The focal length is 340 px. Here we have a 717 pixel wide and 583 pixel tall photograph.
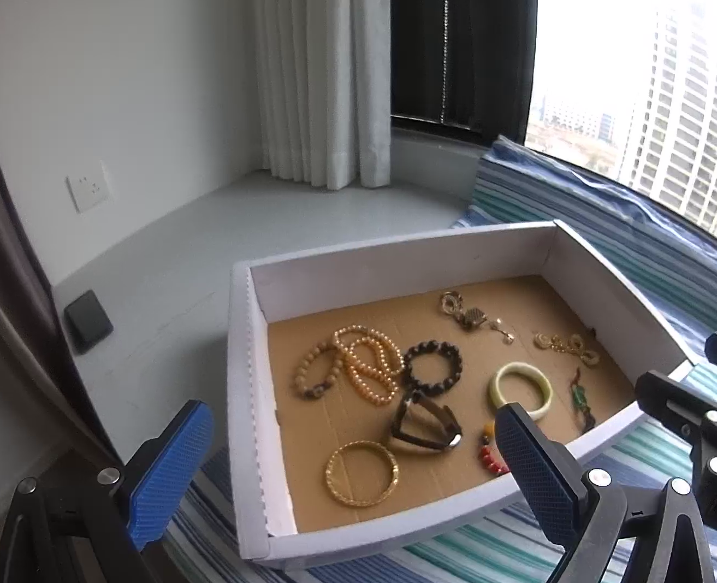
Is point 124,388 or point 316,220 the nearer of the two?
point 124,388

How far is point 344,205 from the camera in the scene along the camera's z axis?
690 mm

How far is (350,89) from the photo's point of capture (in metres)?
0.624

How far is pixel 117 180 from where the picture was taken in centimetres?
56.2

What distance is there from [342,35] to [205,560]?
820 mm

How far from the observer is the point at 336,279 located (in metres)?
0.405

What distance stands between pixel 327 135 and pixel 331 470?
0.642 m

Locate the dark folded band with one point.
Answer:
(422,427)

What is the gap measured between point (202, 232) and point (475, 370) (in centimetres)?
56.2

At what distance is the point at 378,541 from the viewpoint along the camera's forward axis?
0.154 metres

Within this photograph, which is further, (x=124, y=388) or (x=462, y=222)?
(x=462, y=222)

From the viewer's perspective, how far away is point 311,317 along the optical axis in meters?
0.426

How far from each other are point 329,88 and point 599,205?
22.92 inches

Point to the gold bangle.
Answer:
[361, 472]

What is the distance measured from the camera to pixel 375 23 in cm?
52.5

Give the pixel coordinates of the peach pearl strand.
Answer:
[368, 364]

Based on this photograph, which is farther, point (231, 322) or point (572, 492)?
point (231, 322)

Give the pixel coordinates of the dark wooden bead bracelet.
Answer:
[432, 369]

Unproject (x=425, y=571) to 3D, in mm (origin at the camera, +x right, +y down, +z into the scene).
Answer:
(57, 227, 201)

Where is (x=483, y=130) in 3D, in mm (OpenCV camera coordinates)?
(294, -383, 698)

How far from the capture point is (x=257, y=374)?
10.66 inches
